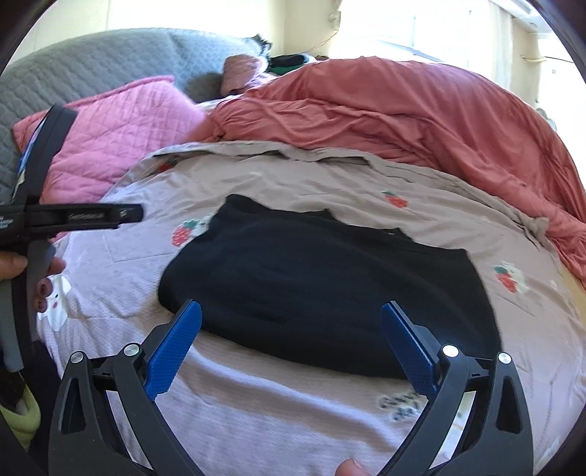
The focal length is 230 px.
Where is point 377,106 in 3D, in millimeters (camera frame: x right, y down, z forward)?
(246, -382, 519)

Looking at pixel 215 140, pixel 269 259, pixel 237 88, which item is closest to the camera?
pixel 269 259

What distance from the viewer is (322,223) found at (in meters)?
0.34

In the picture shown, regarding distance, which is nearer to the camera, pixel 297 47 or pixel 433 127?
pixel 433 127

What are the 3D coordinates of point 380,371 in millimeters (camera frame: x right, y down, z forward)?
(86, 125, 178)

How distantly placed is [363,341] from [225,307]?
14.5 centimetres

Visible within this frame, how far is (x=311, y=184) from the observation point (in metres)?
0.46

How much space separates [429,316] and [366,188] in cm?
30.2

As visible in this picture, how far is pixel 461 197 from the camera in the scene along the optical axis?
436 mm

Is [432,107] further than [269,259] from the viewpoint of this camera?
Yes

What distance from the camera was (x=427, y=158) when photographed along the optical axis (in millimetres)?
553

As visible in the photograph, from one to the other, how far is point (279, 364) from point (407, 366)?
147 millimetres

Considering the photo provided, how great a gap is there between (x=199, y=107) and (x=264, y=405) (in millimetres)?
988

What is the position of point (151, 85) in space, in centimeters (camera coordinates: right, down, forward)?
(-51.6, -57.7, 55.8)

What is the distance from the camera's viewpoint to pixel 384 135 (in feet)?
1.78

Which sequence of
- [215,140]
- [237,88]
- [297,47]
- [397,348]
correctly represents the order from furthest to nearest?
[297,47]
[237,88]
[215,140]
[397,348]

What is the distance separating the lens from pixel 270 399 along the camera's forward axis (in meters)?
0.16

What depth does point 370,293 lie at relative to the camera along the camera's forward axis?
0.794 feet

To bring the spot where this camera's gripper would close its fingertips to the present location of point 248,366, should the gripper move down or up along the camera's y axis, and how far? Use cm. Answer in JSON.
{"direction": "down", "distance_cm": 8.3}

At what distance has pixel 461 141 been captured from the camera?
0.46 metres

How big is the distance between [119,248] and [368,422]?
1.390 feet

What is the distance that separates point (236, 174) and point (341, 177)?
9.46 inches

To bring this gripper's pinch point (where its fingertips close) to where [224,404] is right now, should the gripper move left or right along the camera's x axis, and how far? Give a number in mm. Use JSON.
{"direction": "left", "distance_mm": 60}

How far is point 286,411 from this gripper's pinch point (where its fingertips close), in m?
0.11

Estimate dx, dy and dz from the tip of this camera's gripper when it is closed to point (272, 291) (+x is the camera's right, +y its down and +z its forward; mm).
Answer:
(-21, 17, 104)

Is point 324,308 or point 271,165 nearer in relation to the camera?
point 324,308

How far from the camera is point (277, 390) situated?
0.540 ft
